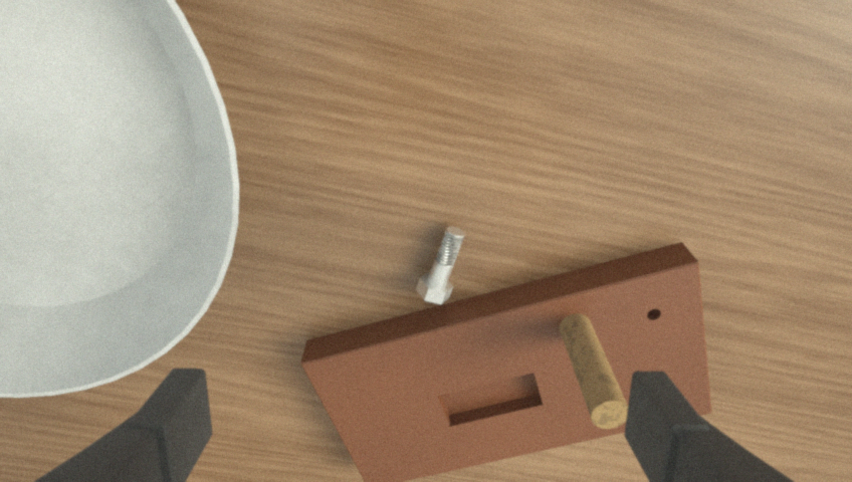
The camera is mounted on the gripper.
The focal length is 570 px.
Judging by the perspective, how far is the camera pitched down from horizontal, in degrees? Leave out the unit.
61
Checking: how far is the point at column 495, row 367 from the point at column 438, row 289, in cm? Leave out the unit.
3.3
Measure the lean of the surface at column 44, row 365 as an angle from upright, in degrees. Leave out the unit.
35
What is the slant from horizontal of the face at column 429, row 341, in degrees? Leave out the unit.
0
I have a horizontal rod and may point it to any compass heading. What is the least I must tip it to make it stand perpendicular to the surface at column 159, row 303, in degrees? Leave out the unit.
38
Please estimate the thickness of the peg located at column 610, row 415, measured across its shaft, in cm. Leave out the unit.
1.0
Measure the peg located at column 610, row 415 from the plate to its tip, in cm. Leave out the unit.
3.6
